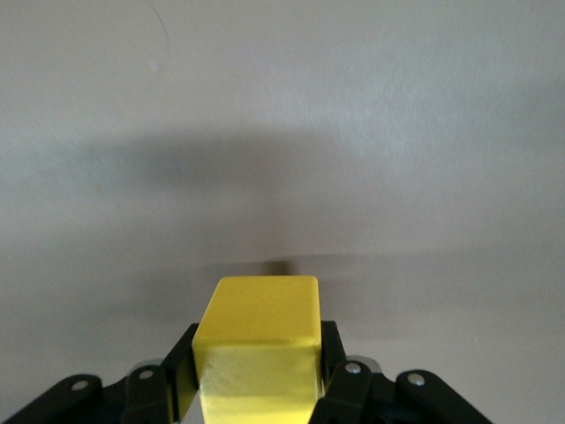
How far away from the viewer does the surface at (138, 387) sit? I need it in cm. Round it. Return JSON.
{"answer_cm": 11}

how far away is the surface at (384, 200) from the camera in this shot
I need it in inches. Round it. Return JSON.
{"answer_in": 8}

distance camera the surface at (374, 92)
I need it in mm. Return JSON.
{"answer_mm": 181}

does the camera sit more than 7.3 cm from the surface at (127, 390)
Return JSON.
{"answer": true}

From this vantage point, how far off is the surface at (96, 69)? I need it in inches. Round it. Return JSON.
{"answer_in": 7}

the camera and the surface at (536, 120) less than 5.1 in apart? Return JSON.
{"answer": false}

